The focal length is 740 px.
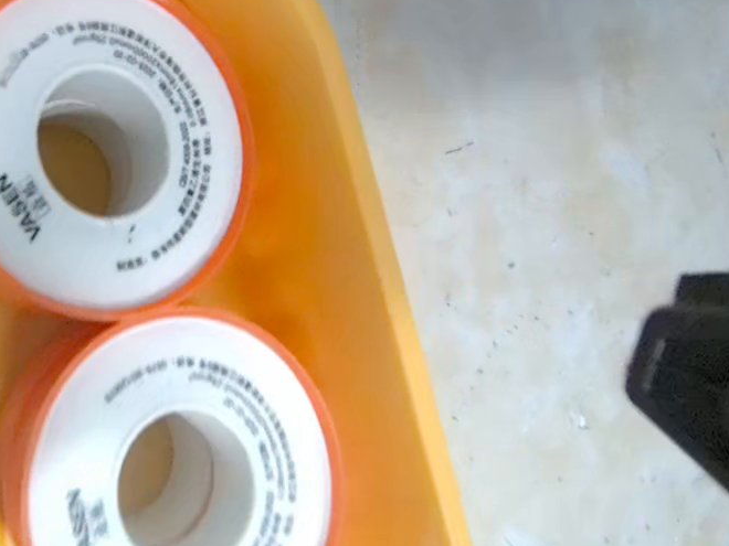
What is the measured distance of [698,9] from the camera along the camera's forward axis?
13.63 inches

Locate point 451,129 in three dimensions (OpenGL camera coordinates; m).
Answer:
(0.026, 0.047, -0.271)

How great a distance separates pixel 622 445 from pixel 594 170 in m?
0.092

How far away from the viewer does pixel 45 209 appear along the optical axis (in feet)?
0.463

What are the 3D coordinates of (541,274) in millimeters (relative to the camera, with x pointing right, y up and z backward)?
(56, 1, -288)

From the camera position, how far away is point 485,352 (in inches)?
10.68

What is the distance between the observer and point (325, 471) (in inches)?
6.77

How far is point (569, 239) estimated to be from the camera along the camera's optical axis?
29.6 cm

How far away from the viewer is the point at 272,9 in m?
0.164

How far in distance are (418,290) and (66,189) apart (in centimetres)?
12.5

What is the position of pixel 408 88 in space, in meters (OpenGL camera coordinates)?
(0.012, 0.059, -0.263)

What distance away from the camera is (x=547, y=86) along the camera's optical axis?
0.976 feet

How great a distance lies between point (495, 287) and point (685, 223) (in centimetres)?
9.5

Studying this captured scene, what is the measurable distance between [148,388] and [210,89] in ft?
0.213

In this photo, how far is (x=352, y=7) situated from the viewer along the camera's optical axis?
0.253 metres

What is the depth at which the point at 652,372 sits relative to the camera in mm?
123
